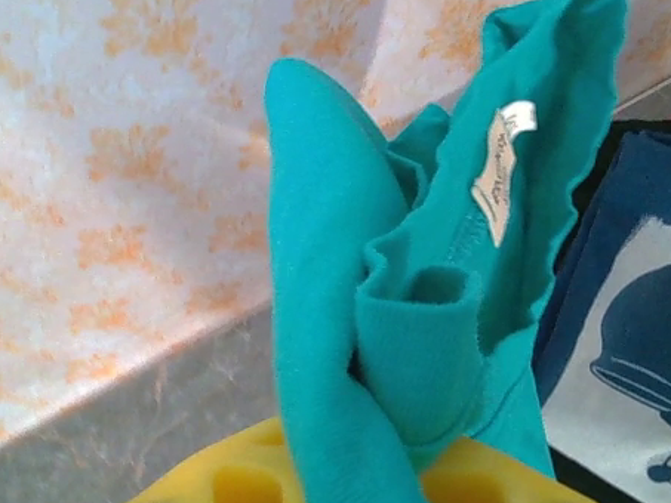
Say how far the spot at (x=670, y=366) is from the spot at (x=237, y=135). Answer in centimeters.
27.8 cm
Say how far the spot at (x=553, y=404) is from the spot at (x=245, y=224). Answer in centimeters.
25.5 cm
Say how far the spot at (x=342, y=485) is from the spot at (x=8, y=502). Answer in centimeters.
65.2 cm
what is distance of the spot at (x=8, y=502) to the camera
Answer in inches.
Somewhere near 23.1 in.
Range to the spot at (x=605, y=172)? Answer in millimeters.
The camera is 340 mm from the spot at (x=605, y=172).
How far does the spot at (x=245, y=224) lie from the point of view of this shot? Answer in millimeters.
I'd estimate 448 mm.
